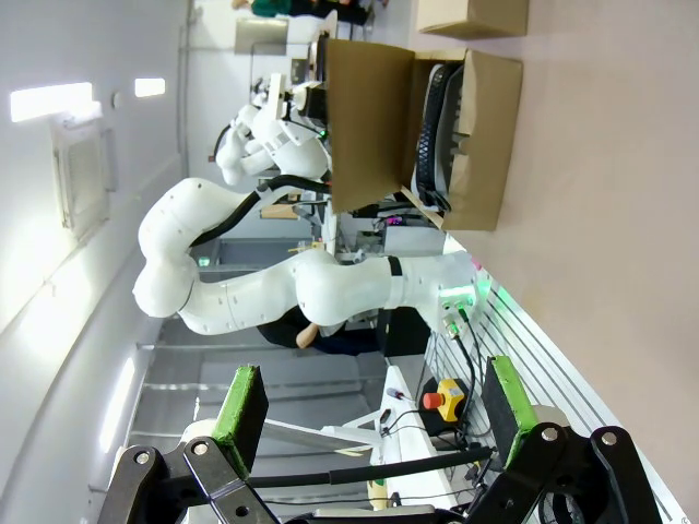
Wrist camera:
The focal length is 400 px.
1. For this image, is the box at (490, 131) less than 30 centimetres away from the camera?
No.
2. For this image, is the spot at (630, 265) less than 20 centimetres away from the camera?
No.
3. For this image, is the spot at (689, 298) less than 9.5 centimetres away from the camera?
No.
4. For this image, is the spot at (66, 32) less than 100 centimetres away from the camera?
No.
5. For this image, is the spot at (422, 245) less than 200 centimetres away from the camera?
No.
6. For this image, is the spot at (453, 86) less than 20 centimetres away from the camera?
No.
